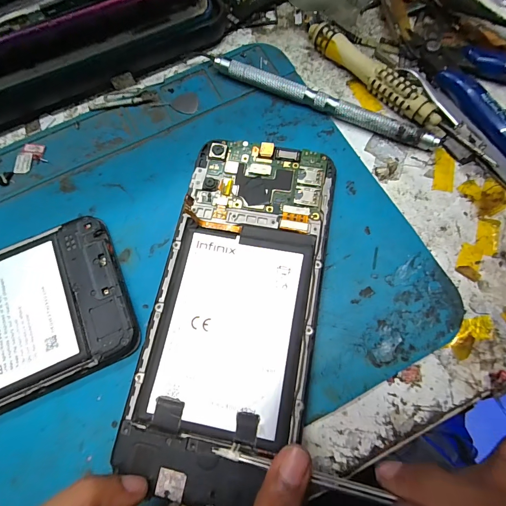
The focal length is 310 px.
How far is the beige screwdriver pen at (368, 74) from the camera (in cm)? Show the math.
Opposite edges: (309, 27), (439, 124)
Real size across the view ≈ 9.2 cm
Apparent size = √((439 − 309)² + (124 − 27)²) = 162 px
Distance from the camera = focal length × real size / apparent size = 310 × 9.2 / 162 = 17.6 cm
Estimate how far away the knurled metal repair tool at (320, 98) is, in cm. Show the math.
Opposite edges: (201, 54), (439, 143)
Real size across the view ≈ 14.0 cm
Apparent size = √((439 − 201)² + (143 − 54)²) = 254 px
Distance from the camera = focal length × real size / apparent size = 310 × 14.0 / 254 = 17.1 cm
